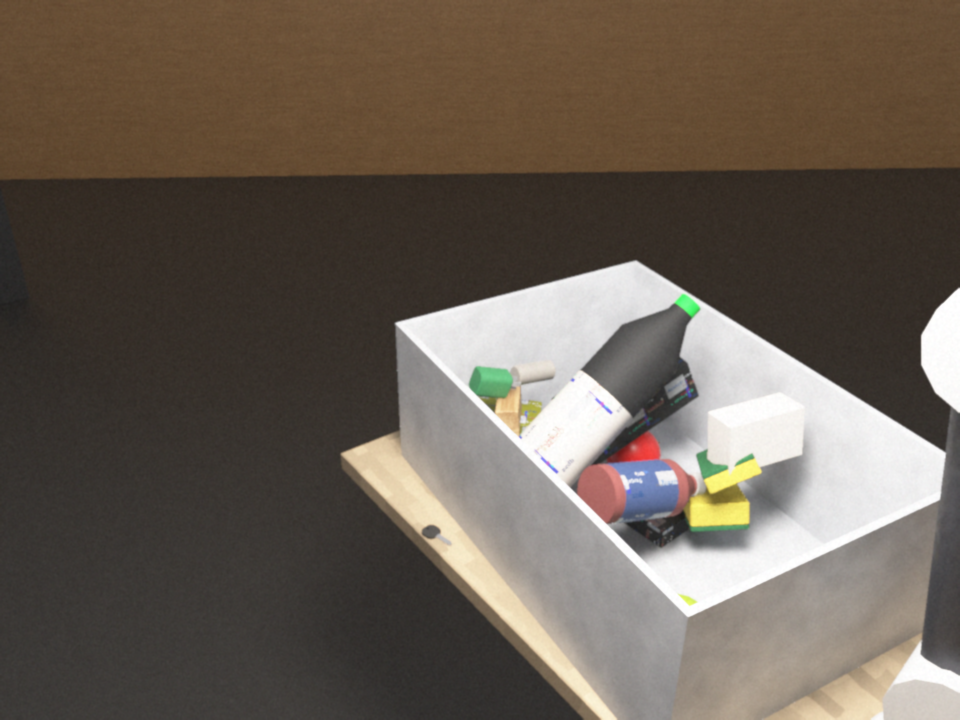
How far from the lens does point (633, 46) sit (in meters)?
4.36

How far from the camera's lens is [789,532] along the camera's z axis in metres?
1.26

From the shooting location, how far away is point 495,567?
1201mm

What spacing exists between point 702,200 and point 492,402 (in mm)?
3260

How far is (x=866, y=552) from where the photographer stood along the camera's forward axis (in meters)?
0.96

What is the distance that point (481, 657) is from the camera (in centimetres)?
210.2

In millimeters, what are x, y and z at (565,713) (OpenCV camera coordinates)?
(175, 724, 1978)

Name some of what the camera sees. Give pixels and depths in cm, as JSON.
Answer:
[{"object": "bottle", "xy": [638, 489], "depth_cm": 111.1}, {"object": "sponge", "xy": [718, 510], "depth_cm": 118.1}]

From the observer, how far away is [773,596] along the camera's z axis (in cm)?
90.5

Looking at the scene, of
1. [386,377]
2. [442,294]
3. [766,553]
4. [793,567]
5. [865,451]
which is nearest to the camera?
[793,567]

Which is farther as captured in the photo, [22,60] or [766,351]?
[22,60]

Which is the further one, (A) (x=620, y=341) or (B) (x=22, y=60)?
(B) (x=22, y=60)

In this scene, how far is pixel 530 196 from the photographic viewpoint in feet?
14.38

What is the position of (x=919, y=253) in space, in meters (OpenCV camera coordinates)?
(1.769, -0.429, 3.889)

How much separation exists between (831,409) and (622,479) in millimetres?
282

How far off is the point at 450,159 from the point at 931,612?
156.07 inches

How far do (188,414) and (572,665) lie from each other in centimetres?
206.2

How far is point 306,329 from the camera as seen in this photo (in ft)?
10.92
